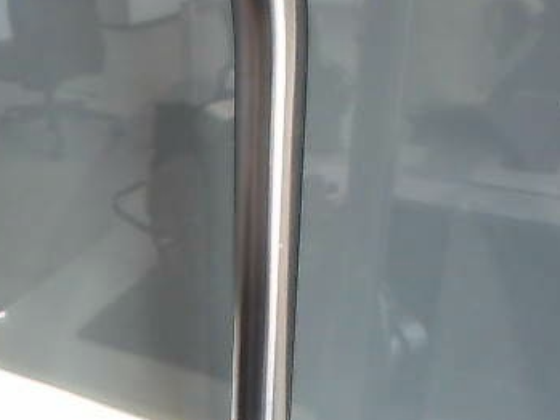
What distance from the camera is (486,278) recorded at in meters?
0.317

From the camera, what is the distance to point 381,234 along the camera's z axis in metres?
0.327

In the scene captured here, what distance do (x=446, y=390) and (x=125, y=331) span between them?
0.176m

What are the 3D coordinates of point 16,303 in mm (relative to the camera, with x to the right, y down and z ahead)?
(-161, 57, 435)

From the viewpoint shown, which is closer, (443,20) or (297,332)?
(443,20)

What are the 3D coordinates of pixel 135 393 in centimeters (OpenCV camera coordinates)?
(-8.5, 10.8, 42.3)

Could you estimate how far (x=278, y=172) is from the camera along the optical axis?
9.73 inches

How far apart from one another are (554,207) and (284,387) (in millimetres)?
126

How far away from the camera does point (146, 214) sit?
1.224 ft

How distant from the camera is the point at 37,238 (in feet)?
1.343

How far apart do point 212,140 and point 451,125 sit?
10.9cm

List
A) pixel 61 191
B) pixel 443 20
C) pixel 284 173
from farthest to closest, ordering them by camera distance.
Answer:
pixel 61 191 > pixel 443 20 > pixel 284 173

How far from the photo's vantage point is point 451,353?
1.101 ft

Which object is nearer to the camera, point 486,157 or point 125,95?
point 486,157

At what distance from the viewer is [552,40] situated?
274 mm

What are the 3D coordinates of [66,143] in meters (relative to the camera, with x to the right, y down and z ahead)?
(-0.112, -0.035, 0.377)

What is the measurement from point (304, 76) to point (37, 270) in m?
0.247

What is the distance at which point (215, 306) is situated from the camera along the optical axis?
0.377 m

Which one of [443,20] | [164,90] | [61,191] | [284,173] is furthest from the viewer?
[61,191]

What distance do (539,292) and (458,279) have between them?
0.032 metres

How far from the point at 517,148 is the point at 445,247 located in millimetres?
52

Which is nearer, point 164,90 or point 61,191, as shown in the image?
point 164,90

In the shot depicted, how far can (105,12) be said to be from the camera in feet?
1.116
